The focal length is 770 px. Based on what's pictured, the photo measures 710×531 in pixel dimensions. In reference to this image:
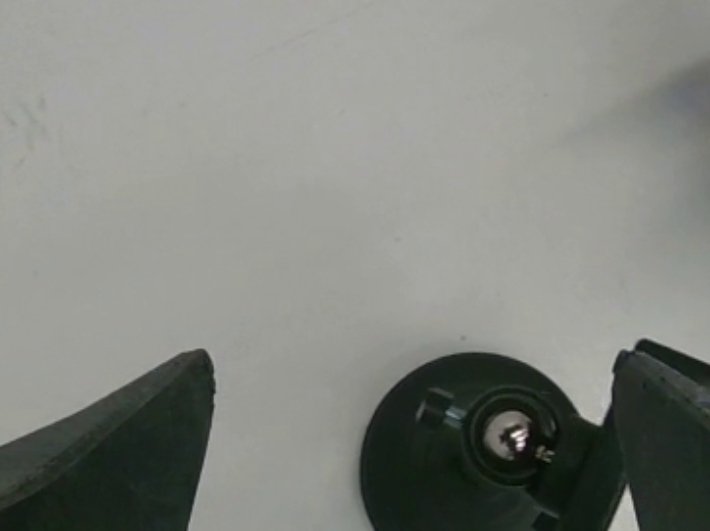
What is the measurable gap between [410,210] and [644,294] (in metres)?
0.131

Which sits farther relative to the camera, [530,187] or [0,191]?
[0,191]

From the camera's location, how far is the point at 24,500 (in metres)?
0.083

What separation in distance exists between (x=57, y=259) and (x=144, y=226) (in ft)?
0.159

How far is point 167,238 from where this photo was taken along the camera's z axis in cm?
42.4

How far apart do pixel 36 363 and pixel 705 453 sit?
14.75 inches

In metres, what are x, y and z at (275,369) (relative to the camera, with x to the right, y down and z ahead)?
(-0.040, 0.053, 0.394)

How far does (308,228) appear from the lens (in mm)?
419

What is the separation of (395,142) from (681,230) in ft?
0.535

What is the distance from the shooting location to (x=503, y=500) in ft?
1.148

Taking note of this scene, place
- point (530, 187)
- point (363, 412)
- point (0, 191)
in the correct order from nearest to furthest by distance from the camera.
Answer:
1. point (363, 412)
2. point (530, 187)
3. point (0, 191)

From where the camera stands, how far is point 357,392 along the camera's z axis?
0.386m

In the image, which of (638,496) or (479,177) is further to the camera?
(479,177)

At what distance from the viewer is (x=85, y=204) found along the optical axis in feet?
1.427

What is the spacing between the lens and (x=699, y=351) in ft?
1.236

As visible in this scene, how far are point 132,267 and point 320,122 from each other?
130 millimetres

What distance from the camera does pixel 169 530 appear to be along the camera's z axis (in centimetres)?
12.7

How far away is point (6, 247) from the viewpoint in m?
0.431

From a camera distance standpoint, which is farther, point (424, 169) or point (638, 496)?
point (424, 169)

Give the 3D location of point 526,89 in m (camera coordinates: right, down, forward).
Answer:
(0.098, -0.101, 0.435)

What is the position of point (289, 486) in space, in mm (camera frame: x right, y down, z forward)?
(-31, 107, 374)

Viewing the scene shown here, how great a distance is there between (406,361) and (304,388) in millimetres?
53

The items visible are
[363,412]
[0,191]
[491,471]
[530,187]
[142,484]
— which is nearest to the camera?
[142,484]
